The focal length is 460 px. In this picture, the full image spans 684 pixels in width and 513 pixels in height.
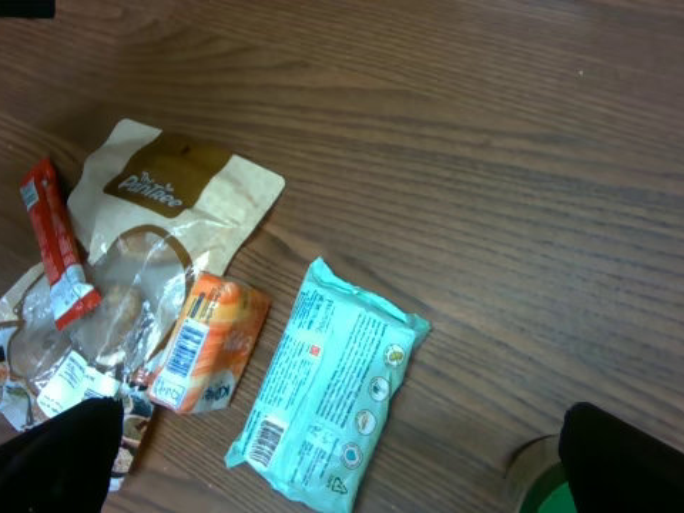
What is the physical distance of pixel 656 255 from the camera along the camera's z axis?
248 mm

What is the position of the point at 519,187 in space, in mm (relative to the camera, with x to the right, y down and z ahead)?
(106, -41, 275)

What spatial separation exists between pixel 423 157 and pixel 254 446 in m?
0.20

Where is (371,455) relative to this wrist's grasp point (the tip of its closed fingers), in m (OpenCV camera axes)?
(0.016, 0.071, 0.150)

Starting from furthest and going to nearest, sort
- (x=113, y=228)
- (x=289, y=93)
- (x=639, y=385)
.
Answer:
(x=289, y=93)
(x=113, y=228)
(x=639, y=385)

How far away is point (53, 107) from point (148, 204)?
0.17m

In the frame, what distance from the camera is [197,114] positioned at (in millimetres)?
344

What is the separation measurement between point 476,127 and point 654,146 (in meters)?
0.10

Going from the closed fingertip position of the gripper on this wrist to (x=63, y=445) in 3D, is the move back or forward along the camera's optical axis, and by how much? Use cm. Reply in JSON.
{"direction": "back", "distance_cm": 1.8}

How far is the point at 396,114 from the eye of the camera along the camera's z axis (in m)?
0.30

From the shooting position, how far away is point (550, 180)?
0.890 ft

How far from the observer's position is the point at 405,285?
278mm

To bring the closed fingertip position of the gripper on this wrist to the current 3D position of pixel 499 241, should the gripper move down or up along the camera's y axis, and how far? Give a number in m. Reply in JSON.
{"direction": "up", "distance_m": 0.043}

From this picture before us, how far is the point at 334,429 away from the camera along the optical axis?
0.25 metres

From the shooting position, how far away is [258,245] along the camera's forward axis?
0.31m

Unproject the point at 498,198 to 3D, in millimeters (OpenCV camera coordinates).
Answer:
(93, -35, 276)

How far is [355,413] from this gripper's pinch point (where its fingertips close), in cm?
16.0

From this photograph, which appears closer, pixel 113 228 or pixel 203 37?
pixel 113 228

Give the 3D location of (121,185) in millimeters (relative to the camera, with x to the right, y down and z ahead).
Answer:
(-151, -48, 316)

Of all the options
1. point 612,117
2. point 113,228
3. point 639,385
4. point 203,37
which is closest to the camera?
point 639,385

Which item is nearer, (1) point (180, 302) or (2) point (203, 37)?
(1) point (180, 302)

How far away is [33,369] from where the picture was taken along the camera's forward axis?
0.968 feet

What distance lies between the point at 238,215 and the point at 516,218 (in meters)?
0.17

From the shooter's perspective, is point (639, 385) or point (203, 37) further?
point (203, 37)

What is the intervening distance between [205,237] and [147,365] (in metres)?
0.09

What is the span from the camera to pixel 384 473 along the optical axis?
25.7cm

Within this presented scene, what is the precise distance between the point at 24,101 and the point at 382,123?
1.029ft
